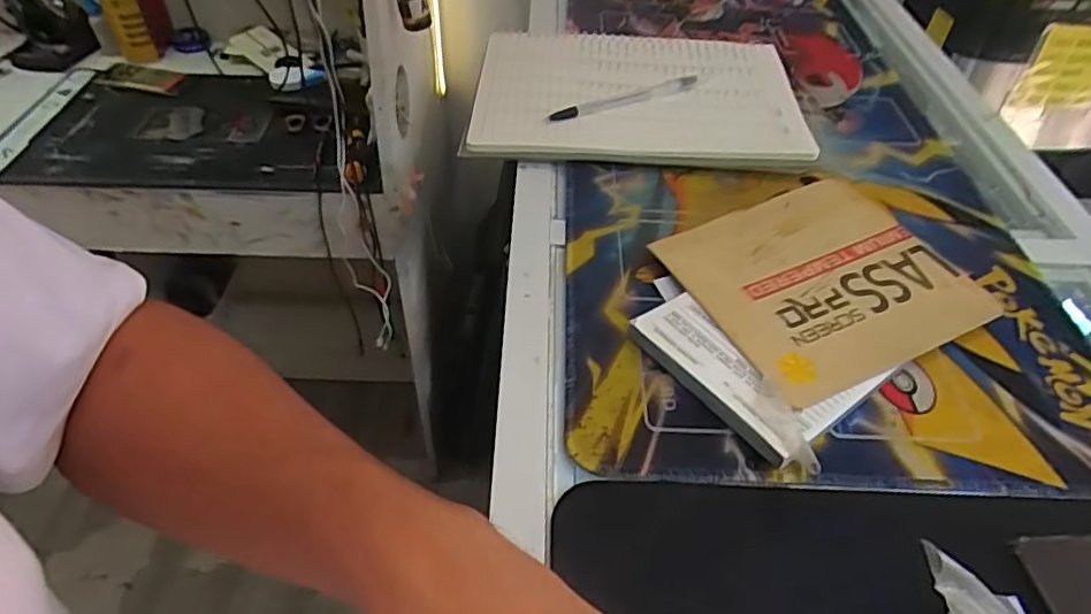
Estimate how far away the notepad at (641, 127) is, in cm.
54.8
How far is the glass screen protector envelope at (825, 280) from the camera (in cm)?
39.8
